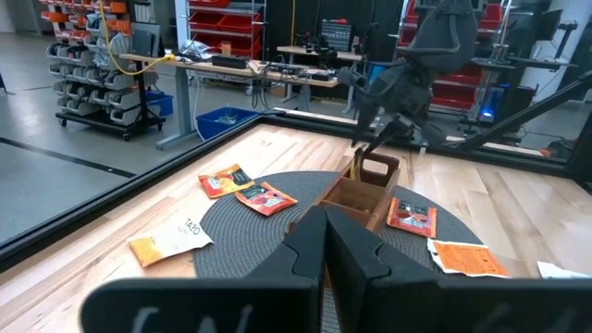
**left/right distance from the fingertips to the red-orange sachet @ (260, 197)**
Left by 6.8 centimetres.

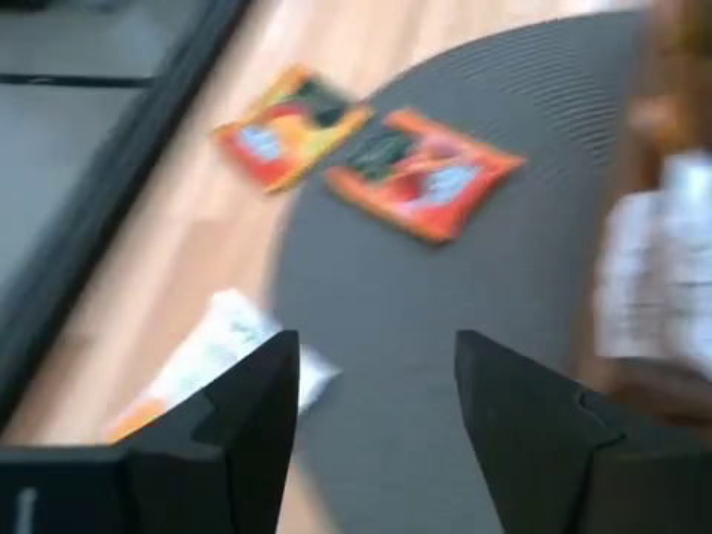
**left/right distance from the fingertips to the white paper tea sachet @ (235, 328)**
Left by 5.6 centimetres.

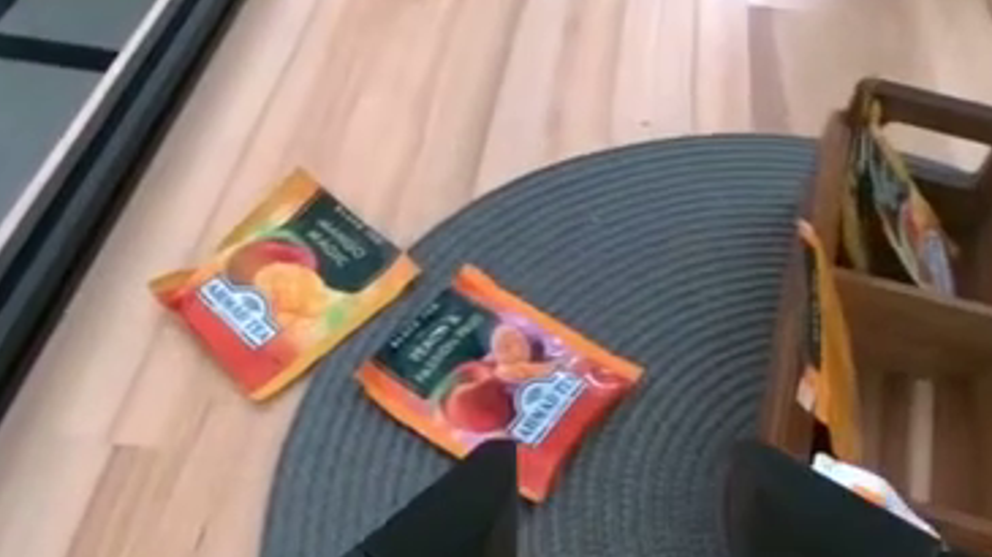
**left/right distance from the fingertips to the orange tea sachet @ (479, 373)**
Left by 3.3 centimetres.

